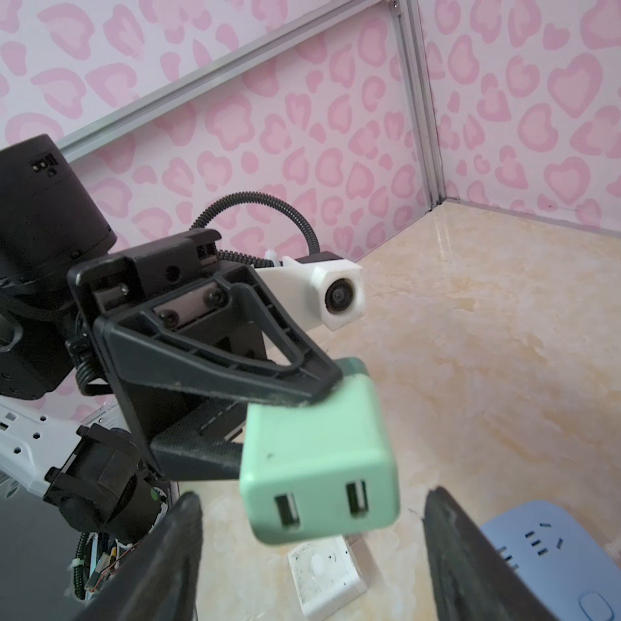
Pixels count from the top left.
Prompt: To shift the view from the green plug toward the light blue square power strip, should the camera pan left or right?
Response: right

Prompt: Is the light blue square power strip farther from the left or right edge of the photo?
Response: left

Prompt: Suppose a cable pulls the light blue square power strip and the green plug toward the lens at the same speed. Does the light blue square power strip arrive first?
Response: no

